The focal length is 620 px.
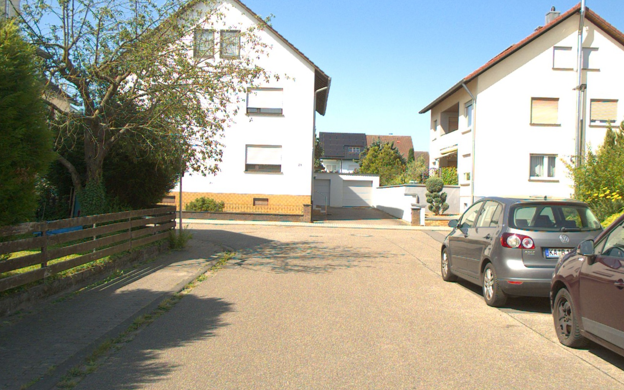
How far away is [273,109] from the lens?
32.3 m

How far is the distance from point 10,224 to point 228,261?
7.24 m

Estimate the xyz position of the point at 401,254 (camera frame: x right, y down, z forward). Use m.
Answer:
(2.35, 1.48, 16.16)

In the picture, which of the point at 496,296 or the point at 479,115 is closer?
the point at 496,296

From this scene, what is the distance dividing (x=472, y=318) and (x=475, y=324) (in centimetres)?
21

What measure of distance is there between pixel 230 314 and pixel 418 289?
3.67 m

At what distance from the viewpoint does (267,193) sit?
31869mm

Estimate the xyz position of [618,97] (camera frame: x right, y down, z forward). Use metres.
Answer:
(15.80, -4.79, 31.83)

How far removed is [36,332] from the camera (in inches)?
264

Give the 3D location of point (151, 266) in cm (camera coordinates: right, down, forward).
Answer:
(-318, 136, 1235)

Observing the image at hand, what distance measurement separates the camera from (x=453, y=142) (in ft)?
122

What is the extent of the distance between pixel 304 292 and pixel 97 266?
3.63 metres

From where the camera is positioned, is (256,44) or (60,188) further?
(60,188)

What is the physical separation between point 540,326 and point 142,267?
772 centimetres

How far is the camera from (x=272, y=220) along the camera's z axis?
2989 cm

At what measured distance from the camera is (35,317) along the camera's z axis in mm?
7383

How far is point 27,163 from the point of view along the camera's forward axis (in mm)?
7109

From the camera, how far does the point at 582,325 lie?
6479 millimetres

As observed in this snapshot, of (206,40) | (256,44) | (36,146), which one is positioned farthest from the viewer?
(256,44)

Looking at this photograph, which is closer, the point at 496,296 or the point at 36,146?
the point at 36,146

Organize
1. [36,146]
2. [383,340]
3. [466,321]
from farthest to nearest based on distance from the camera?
1. [466,321]
2. [36,146]
3. [383,340]

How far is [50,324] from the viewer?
7.09 meters

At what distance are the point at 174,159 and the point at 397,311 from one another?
8.11m
